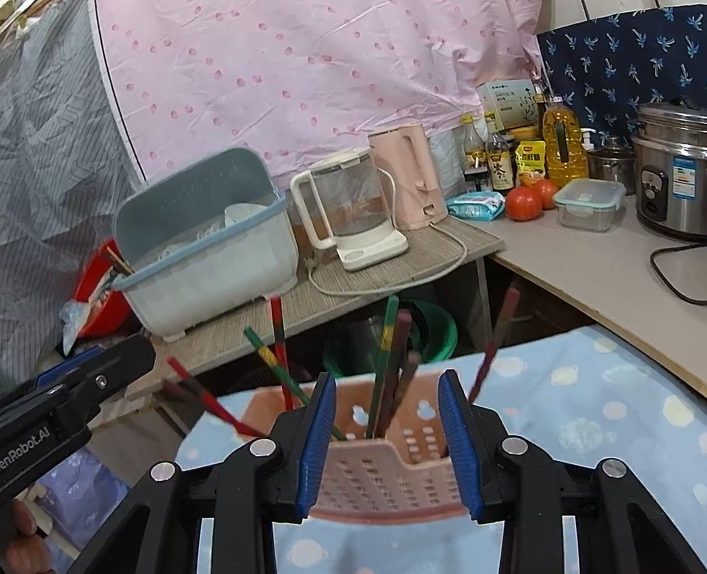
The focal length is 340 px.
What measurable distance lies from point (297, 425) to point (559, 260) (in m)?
0.584

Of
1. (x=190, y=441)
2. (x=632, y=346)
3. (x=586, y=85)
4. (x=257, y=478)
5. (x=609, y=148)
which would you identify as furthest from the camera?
(x=586, y=85)

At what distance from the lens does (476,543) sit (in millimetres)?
227

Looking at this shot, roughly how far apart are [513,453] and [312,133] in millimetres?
868

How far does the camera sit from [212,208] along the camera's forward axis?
0.781 metres

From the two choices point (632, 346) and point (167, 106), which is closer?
point (632, 346)

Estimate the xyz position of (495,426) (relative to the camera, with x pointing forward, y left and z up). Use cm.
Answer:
(8.2, -3.8, -3.8)

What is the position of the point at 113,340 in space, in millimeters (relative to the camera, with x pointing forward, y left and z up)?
(671, 585, -122)

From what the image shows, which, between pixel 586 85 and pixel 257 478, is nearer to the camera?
pixel 257 478

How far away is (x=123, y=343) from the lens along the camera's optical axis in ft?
0.412

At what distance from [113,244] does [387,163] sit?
2.570ft

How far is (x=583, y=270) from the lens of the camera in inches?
18.69

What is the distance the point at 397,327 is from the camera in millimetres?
178

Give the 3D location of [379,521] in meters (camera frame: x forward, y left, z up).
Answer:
(0.278, -0.020, -0.230)

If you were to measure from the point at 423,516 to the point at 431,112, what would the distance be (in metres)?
0.953

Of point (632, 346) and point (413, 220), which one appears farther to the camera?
point (413, 220)

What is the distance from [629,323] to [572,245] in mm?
254

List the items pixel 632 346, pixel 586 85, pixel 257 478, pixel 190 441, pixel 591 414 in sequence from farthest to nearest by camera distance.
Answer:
pixel 586 85 > pixel 190 441 > pixel 632 346 > pixel 591 414 > pixel 257 478

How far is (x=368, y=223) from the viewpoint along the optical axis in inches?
27.55

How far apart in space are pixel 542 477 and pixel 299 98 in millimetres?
890

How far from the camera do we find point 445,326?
0.808m

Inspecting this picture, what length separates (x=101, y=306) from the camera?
2.136 feet

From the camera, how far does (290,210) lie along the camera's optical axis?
69.4 cm
